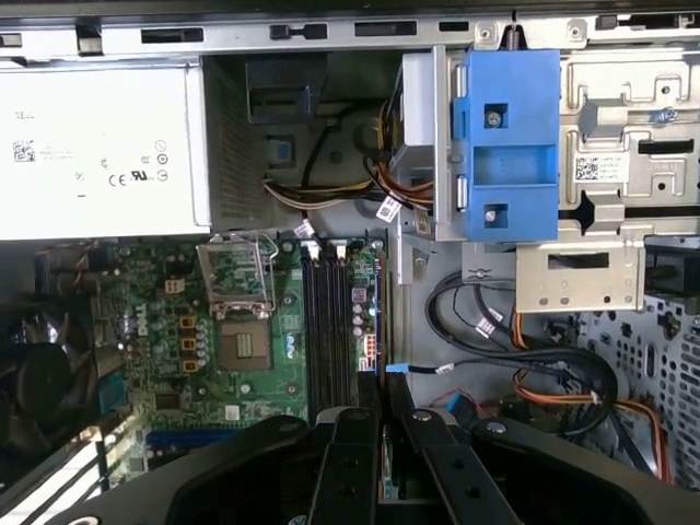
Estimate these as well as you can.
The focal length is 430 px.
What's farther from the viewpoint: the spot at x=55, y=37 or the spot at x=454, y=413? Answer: the spot at x=454, y=413
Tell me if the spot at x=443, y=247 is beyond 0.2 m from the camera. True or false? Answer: true
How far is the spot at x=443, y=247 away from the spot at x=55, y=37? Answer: 0.280 m
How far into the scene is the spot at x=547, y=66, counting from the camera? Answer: 0.183 m
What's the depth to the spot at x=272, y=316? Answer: 0.352 m
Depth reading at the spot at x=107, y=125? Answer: 0.198 m
